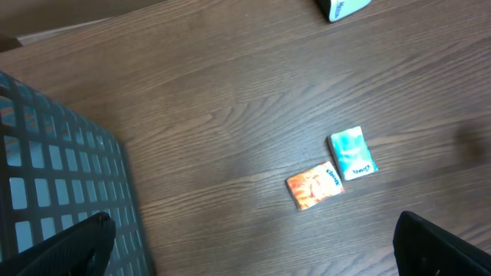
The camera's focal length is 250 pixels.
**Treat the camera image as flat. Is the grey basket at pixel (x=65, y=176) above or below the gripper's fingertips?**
above

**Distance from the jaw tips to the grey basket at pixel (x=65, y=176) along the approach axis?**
14 cm

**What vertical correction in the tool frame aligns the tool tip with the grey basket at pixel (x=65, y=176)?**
7 cm down

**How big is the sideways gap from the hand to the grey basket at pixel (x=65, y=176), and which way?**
19 cm left

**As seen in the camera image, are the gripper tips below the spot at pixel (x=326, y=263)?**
no

